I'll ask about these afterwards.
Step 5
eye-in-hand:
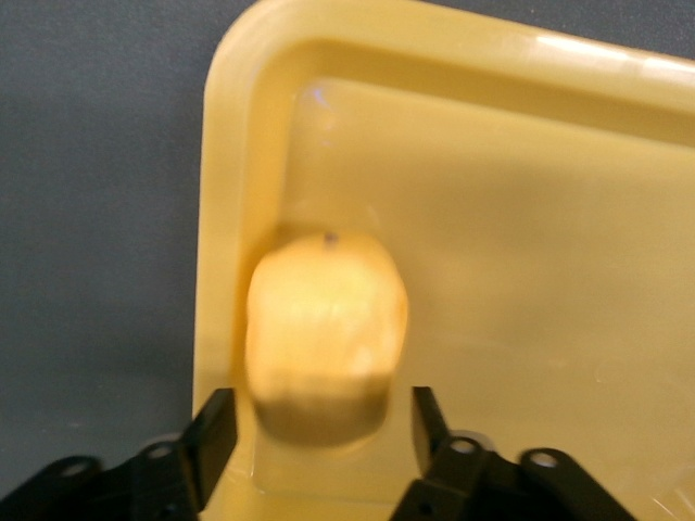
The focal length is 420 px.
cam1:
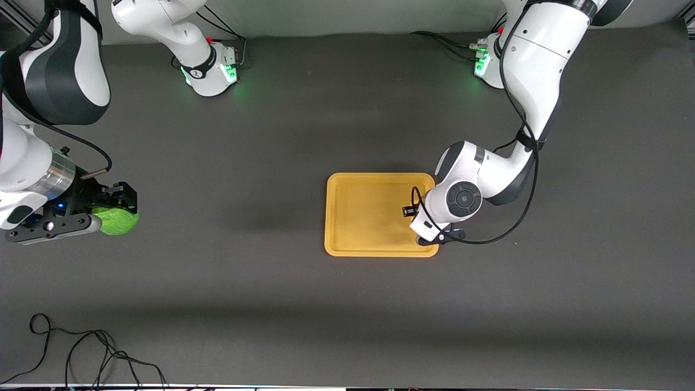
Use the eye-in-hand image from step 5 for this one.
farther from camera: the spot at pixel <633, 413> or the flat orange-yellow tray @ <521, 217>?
The spot at pixel <633, 413>, by depth.
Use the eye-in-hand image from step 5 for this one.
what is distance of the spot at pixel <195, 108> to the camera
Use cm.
Looks like 15.3 centimeters.
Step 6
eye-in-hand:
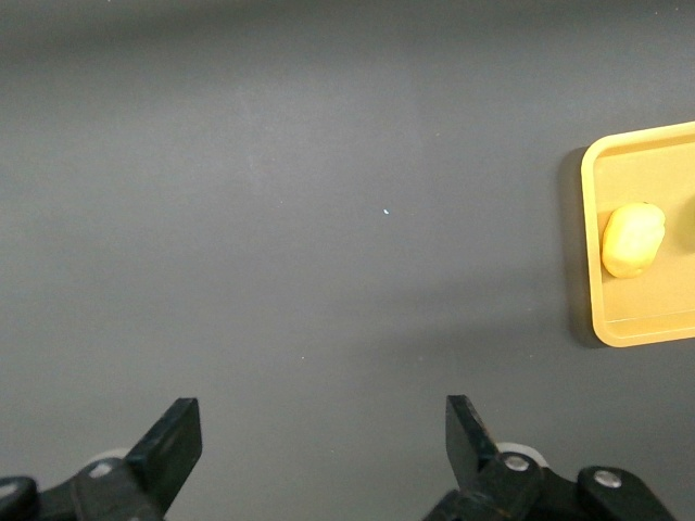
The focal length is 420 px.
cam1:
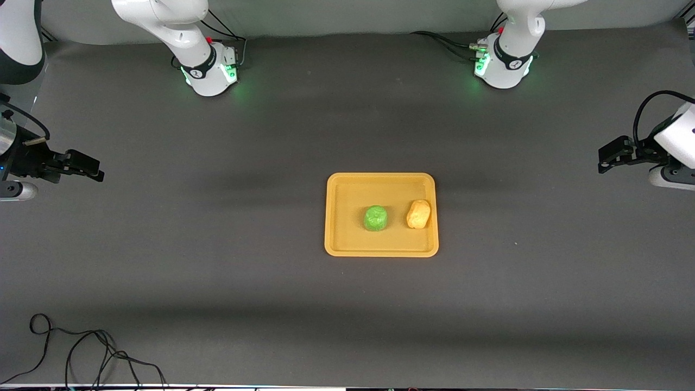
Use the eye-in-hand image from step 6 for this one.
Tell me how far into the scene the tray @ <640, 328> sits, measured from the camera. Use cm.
About 53.9 centimeters.
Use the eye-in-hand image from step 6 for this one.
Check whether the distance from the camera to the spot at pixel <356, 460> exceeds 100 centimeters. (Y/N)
N
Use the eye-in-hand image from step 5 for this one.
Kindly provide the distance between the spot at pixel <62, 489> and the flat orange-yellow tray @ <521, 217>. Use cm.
Somewhere around 17.0 centimeters.
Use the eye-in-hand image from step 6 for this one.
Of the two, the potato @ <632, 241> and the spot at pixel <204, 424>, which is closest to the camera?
The potato @ <632, 241> is nearer the lens.
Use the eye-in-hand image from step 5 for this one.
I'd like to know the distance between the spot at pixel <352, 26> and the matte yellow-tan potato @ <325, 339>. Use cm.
The distance is about 9.7 centimeters.
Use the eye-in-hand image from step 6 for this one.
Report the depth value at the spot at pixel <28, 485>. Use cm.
9.9 centimeters or so.
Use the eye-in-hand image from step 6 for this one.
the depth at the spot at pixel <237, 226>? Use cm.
Close to 54.4 centimeters.
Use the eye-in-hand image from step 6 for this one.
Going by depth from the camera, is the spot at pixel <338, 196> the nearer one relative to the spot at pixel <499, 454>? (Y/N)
N
